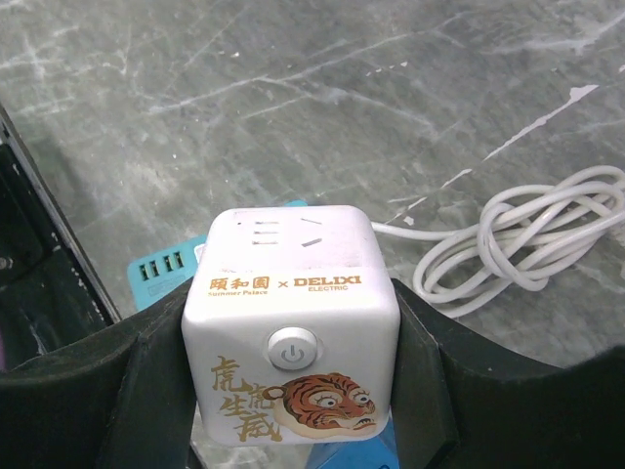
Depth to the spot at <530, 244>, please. 12.1 in or so.
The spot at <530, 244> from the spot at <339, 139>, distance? roughly 6.6 in
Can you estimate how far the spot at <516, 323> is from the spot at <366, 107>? Looks like 8.2 in.
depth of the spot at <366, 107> About 13.7 in.
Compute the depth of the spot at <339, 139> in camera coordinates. Its depth is about 13.8 in.
